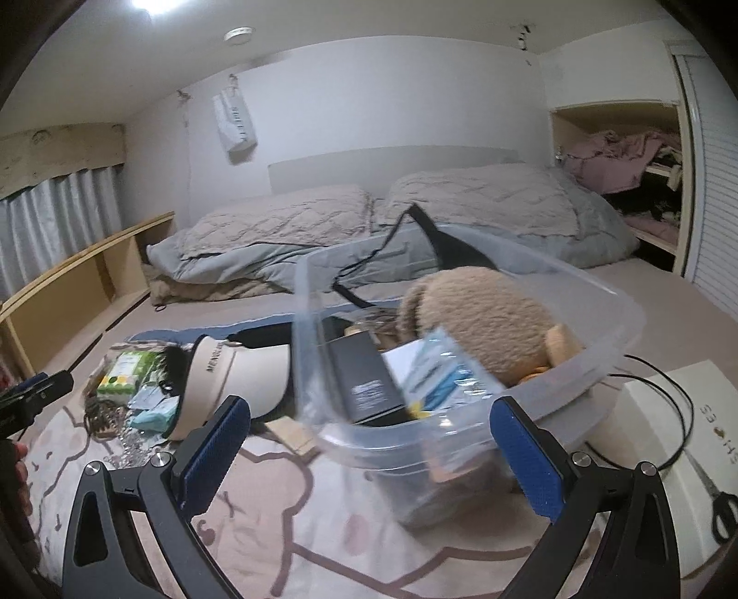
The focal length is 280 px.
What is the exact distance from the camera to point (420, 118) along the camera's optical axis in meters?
1.009

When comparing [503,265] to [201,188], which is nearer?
[503,265]

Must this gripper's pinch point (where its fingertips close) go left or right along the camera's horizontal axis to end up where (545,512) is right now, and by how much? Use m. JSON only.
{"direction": "right", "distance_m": 0.050}

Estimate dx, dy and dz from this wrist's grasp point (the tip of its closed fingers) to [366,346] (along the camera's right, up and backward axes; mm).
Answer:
(-5, 11, -121)

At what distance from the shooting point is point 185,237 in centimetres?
84.0

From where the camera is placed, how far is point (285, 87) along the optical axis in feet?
2.950

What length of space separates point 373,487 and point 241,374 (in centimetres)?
23.7

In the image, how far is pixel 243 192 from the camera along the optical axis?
3.686 feet

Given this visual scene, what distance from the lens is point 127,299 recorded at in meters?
0.890

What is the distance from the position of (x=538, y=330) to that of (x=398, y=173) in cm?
110.3

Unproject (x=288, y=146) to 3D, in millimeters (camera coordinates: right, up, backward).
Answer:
(-363, 746, -1042)

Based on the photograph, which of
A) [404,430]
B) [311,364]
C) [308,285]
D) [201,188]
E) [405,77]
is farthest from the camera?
[201,188]

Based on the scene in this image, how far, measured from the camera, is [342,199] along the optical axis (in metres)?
0.857

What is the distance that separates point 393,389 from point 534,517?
0.691ft

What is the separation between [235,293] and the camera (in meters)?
0.844

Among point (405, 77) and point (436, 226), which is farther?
point (405, 77)

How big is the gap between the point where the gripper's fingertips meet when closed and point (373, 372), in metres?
0.093

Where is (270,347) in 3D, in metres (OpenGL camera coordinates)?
(-0.162, -0.047, -0.434)

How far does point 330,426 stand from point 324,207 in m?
0.810

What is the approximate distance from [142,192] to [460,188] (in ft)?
5.046

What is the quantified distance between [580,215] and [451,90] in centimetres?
78.4

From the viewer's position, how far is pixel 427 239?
1.499 ft

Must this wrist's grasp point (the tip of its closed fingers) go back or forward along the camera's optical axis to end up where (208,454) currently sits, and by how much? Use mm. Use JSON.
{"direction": "back", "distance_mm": 58}

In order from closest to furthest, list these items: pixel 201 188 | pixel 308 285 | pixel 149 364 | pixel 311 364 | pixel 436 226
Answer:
pixel 311 364 < pixel 308 285 < pixel 436 226 < pixel 149 364 < pixel 201 188

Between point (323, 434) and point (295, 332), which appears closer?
point (323, 434)

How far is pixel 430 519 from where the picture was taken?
0.222m

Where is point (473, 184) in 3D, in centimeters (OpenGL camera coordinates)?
(34.6, 45.4, -84.6)
